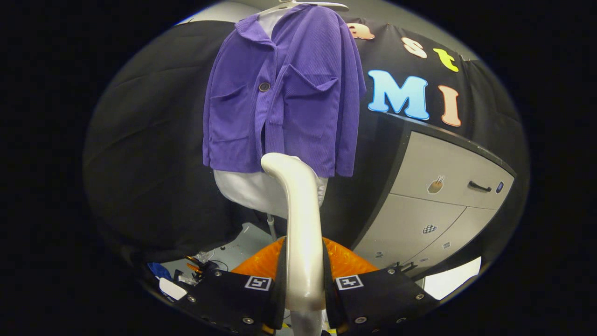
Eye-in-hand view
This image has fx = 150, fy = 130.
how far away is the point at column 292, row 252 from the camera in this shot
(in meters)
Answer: Around 0.101 m.
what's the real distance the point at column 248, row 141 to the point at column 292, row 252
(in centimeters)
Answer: Straight line: 26.8 cm.
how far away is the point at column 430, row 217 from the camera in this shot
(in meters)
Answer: Maybe 0.273 m.
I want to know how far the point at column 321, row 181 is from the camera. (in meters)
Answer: It's 0.295 m away.
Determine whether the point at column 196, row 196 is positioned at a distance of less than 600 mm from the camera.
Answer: Nope
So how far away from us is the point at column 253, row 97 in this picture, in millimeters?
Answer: It's about 253 mm away.
